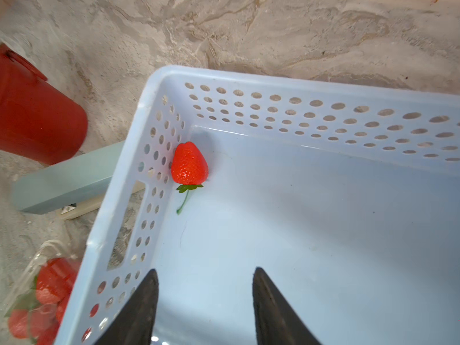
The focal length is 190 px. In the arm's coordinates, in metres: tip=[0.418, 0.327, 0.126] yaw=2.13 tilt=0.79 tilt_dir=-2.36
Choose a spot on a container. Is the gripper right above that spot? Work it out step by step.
Container: at (14, 115)
Going straight down, the gripper lands at: (230, 257)
Gap right in the picture: about -0.202 m
Gap up in the picture: about 0.123 m
Picture right, in the arm's axes = (cos(yaw), sin(yaw)) = (cos(2.13), sin(2.13)) = (-0.531, 0.848)
Picture up, in the arm's axes = (-sin(yaw), cos(yaw)) = (-0.848, -0.531)
Move = gap right * picture right + gap up * picture up = -0.202 * (-0.531, 0.848) + 0.123 * (-0.848, -0.531) = (0.003, -0.237) m
New position = tip + move = (0.418, 0.327) + (0.003, -0.237) = (0.421, 0.090) m
Distance to move = sqrt(0.003^2 + (-0.237)^2) = 0.237 m
Lined up (within 0.02 m)? 0.237 >= 0.02, so no
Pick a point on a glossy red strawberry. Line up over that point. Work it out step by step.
Glossy red strawberry: at (188, 169)
Going straight down, the gripper lands at: (230, 257)
Gap right in the picture: about -0.035 m
Gap up in the picture: about 0.076 m
Picture right, in the arm's axes = (cos(yaw), sin(yaw)) = (cos(2.13), sin(2.13)) = (-0.531, 0.848)
Picture up, in the arm's axes = (-sin(yaw), cos(yaw)) = (-0.848, -0.531)
Move = gap right * picture right + gap up * picture up = -0.035 * (-0.531, 0.848) + 0.076 * (-0.848, -0.531) = (-0.046, -0.070) m
New position = tip + move = (0.418, 0.327) + (-0.046, -0.070) = (0.372, 0.257) m
Distance to move = sqrt((-0.046)^2 + (-0.070)^2) = 0.084 m
Already lined up (within 0.02 m)? 0.084 >= 0.02, so no
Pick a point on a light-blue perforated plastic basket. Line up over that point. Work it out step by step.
Light-blue perforated plastic basket: at (346, 197)
Going straight down, the gripper lands at: (230, 257)
Gap right in the picture: about 0.112 m
Gap up in the picture: about 0.054 m
Picture right, in the arm's axes = (cos(yaw), sin(yaw)) = (cos(2.13), sin(2.13)) = (-0.531, 0.848)
Picture up, in the arm's axes = (-sin(yaw), cos(yaw)) = (-0.848, -0.531)
Move = gap right * picture right + gap up * picture up = 0.112 * (-0.531, 0.848) + 0.054 * (-0.848, -0.531) = (-0.105, 0.066) m
New position = tip + move = (0.418, 0.327) + (-0.105, 0.066) = (0.313, 0.393) m
Distance to move = sqrt((-0.105)^2 + 0.066^2) = 0.124 m
Already lined up (within 0.02 m)? 0.124 >= 0.02, so no
